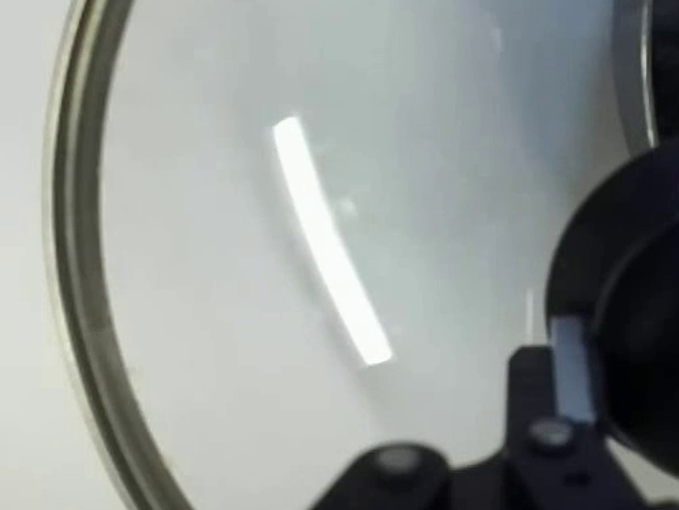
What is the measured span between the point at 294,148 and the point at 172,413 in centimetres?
10.5

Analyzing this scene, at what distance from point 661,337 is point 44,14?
25.3cm

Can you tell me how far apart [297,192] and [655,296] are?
0.687 feet

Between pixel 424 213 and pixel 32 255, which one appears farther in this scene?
pixel 32 255

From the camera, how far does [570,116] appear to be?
0.321m

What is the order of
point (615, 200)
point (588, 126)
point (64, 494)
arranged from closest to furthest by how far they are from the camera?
point (615, 200)
point (588, 126)
point (64, 494)

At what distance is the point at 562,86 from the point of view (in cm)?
31.9

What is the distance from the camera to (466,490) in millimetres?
123

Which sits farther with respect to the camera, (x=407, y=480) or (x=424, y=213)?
(x=424, y=213)

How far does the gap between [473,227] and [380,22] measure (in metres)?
0.073

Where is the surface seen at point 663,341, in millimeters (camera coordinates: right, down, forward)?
(48, 13, 145)

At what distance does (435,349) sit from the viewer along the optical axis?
34.8 centimetres

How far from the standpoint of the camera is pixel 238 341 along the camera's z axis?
36.0 cm

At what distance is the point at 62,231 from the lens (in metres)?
0.208

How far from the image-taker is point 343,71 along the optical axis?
0.330 m

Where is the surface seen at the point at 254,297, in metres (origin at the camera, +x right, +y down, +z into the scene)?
(-0.028, 0.015, 0.355)

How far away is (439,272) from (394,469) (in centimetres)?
22.6

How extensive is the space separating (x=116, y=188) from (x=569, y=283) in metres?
0.221

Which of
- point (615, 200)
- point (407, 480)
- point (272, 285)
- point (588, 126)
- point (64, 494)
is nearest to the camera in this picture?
point (407, 480)

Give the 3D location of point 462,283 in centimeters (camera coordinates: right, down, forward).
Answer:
(4.2, 1.0, 34.1)

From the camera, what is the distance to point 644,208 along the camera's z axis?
0.153 m

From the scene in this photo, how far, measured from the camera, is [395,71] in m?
0.327
